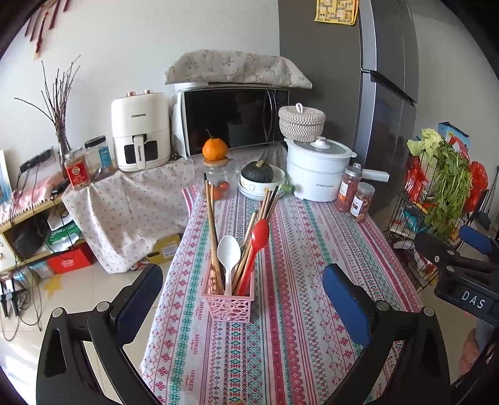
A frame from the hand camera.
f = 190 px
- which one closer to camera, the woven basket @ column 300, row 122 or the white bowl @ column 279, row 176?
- the woven basket
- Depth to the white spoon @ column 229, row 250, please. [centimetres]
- roughly 28.8 cm
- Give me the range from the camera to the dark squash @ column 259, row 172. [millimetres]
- roughly 605 mm
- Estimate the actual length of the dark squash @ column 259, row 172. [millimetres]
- roughly 105 mm
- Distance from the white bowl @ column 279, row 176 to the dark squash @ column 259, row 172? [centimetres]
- roughly 8.5 cm
